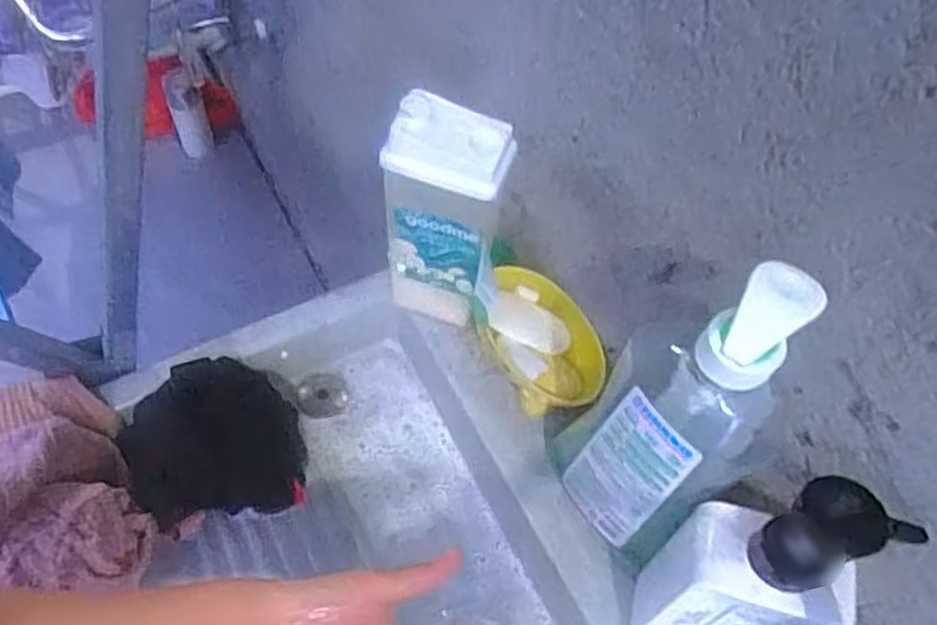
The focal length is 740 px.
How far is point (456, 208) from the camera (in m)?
0.508
